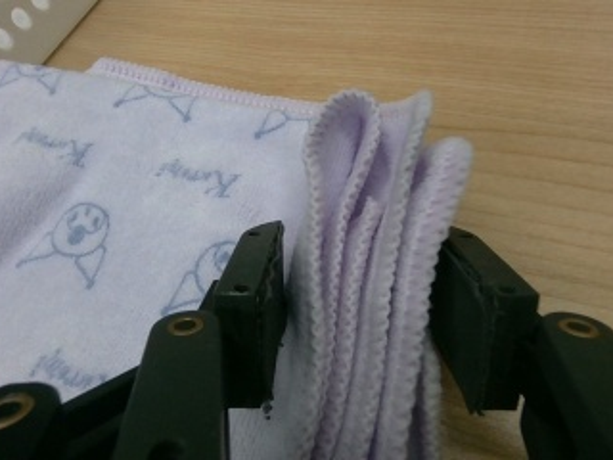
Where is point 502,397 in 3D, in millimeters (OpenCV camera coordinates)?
(33, 28, 69)

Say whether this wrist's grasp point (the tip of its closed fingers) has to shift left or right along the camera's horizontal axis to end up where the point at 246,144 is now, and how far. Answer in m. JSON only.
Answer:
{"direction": "left", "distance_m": 0.029}

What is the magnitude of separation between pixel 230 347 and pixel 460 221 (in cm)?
8.1

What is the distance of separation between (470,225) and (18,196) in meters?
0.139

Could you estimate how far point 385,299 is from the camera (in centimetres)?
8.0

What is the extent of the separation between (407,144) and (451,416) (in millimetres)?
61

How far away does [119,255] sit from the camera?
10.3 centimetres

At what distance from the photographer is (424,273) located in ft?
0.266

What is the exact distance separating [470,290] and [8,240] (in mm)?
131

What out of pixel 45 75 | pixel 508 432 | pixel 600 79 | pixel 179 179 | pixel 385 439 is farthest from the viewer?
pixel 45 75

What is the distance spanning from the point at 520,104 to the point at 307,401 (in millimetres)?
120

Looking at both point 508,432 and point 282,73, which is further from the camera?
point 282,73

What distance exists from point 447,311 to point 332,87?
4.33 inches

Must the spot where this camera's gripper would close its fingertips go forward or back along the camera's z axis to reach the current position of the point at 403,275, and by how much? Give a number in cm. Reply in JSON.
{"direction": "back", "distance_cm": 3.1}

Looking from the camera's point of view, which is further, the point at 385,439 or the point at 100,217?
the point at 100,217

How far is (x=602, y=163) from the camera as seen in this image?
12.0 centimetres

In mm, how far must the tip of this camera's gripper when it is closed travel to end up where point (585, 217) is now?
67

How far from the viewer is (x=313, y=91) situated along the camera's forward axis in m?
0.164

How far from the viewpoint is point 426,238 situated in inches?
3.25

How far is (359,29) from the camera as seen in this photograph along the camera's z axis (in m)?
0.176

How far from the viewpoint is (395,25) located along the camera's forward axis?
172mm

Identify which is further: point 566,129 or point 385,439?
point 566,129

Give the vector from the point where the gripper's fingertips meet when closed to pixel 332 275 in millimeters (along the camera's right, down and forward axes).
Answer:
(-7, 3, -27)

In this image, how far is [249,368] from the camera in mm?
71

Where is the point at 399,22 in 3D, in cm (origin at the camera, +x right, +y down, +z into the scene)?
(3.9, -8.7, 17.2)

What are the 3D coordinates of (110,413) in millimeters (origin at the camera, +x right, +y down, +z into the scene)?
(-29, 27, 63)

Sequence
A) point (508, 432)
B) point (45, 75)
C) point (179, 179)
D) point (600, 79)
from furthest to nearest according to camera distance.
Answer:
point (45, 75)
point (600, 79)
point (179, 179)
point (508, 432)
